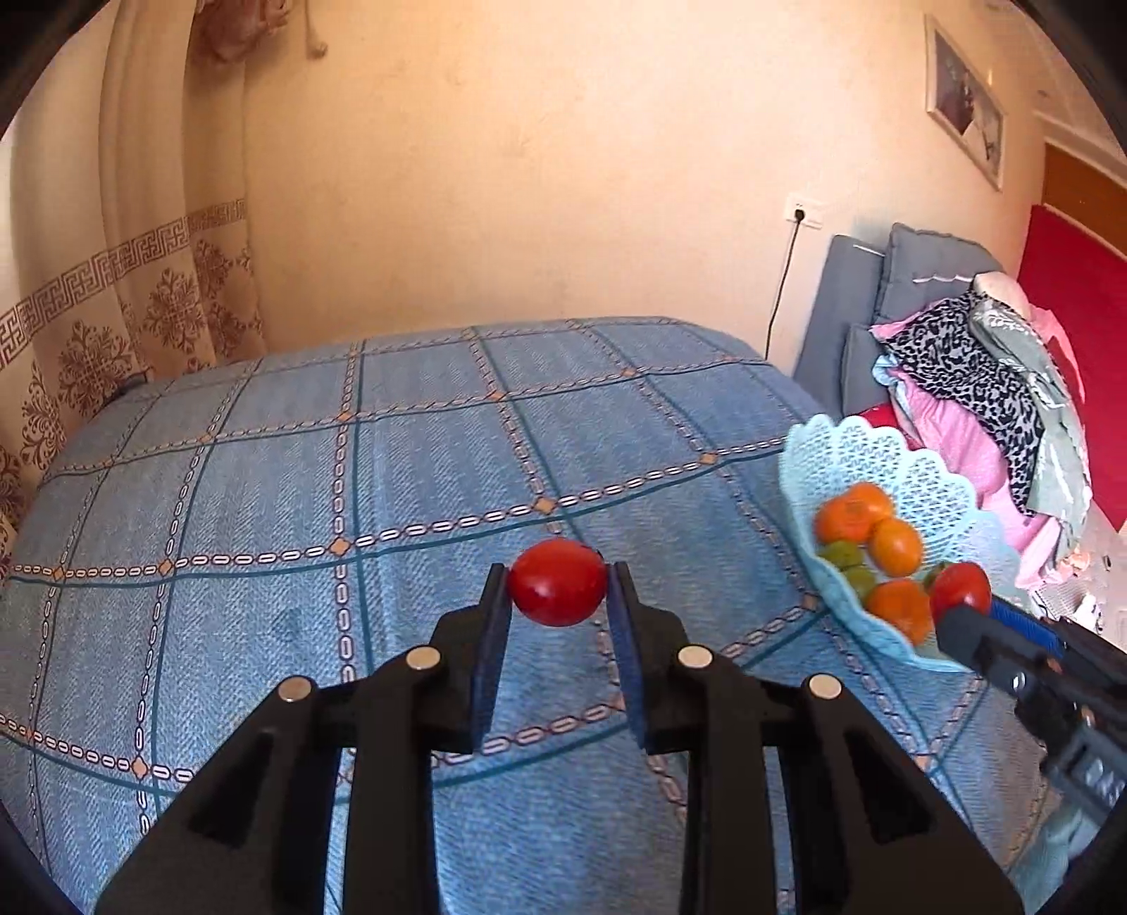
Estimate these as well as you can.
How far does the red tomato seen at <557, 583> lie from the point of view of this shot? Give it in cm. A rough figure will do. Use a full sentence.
Seen from the camera, the red tomato seen at <557, 583> lies at a depth of 11 centimeters.
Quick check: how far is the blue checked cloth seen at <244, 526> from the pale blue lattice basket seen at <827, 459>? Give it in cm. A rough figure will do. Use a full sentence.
The direct distance between the blue checked cloth seen at <244, 526> and the pale blue lattice basket seen at <827, 459> works out to 41 centimeters.
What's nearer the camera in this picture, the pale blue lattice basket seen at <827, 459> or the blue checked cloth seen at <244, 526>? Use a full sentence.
In the depth comparison of the pale blue lattice basket seen at <827, 459> and the blue checked cloth seen at <244, 526>, the closer one is the blue checked cloth.
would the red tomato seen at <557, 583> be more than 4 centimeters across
no
